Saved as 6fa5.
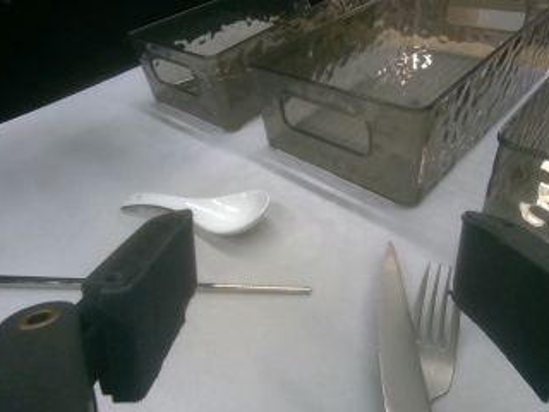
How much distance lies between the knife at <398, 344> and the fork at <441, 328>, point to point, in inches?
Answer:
1.0 in
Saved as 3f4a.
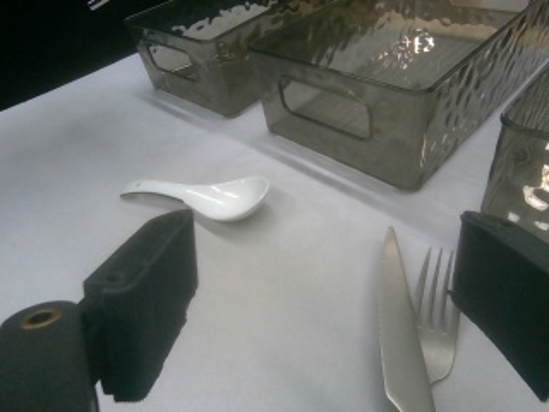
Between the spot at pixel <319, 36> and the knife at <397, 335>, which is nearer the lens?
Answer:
The knife at <397, 335>
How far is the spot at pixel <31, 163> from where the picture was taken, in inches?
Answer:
14.5 in
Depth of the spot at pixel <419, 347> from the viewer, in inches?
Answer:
6.7 in
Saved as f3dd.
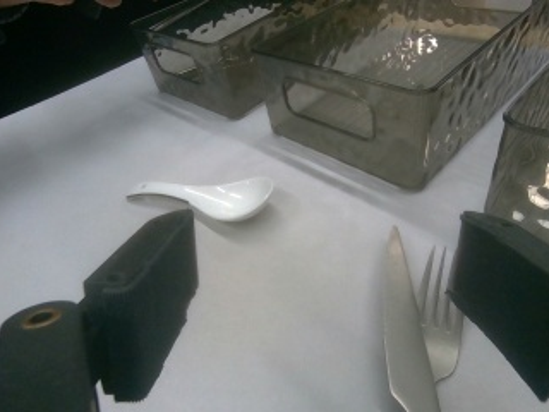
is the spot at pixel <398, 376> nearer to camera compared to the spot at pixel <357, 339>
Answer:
Yes
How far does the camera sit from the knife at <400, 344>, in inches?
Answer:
6.7 in
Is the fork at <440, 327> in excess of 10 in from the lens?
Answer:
No
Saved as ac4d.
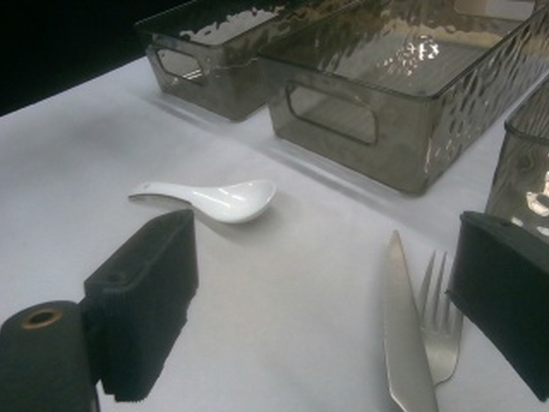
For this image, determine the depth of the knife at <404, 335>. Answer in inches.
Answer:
7.0 in
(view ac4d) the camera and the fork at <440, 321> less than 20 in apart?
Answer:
Yes
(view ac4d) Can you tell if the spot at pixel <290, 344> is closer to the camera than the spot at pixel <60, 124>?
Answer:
Yes
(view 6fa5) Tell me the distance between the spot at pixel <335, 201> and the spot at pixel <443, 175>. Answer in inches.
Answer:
3.2 in
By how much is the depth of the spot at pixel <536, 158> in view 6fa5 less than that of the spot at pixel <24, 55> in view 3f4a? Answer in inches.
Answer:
18.2 in
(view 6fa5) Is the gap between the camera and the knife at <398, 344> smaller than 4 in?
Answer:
No
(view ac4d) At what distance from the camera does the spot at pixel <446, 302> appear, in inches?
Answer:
7.6 in
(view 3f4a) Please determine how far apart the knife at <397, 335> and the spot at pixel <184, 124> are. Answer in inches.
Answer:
11.2 in
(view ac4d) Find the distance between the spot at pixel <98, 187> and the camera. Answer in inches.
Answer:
12.9 in
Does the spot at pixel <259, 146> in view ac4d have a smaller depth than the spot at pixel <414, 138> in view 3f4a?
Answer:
No
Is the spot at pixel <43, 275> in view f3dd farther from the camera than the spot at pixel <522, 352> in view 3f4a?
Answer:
Yes
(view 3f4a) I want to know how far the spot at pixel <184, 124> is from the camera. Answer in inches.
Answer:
14.7 in
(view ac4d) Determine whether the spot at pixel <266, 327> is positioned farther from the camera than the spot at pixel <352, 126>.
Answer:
No
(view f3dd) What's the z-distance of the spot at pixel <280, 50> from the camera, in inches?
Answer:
12.2 in
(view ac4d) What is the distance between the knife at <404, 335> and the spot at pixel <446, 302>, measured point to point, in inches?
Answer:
1.3 in
